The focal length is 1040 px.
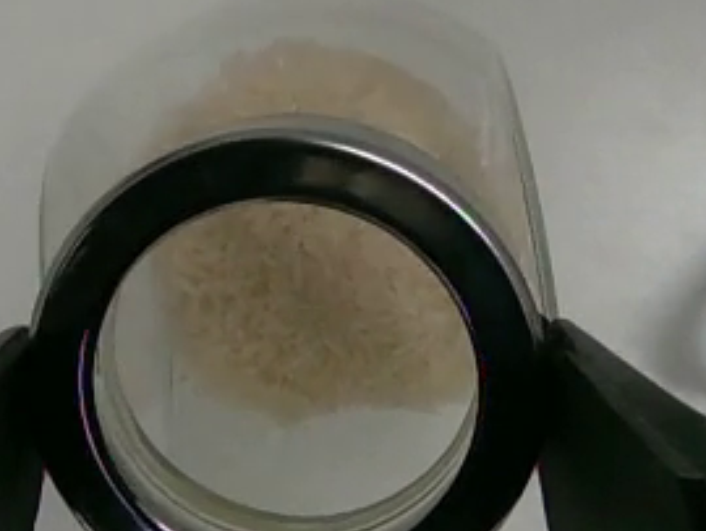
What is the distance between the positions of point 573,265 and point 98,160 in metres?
0.167

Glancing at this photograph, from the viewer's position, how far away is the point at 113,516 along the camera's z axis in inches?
5.49

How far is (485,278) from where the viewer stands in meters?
0.129

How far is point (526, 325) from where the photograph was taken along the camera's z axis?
12.9 centimetres

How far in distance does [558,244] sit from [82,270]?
0.234 metres

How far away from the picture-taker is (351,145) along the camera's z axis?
0.129 meters

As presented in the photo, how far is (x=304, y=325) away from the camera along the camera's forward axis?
225 mm

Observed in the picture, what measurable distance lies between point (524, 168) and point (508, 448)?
21.7cm

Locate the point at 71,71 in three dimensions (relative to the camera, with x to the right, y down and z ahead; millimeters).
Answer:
(-100, -69, 361)

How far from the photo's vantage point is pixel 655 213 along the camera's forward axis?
339 mm

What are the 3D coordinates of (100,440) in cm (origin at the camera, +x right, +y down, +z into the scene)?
(-3.4, 2.3, 13.8)

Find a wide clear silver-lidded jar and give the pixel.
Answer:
(273, 87)

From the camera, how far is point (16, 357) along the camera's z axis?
0.132 m

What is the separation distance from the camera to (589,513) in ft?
0.390
